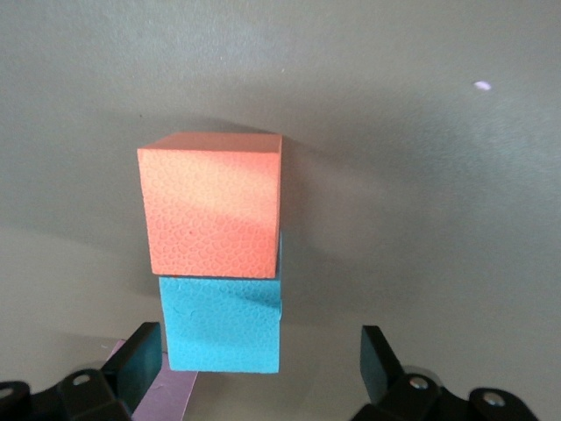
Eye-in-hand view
distance from fingertips to the light-blue block located at (223, 320)?
0.9 inches.

Along the approach axis, how far is the purple block located at (164, 401) ahead of the jaws?
2.1 inches.

Is the orange block located at (211, 184) less than 5 inches from the gripper's fingertips? (yes/no)
Yes.

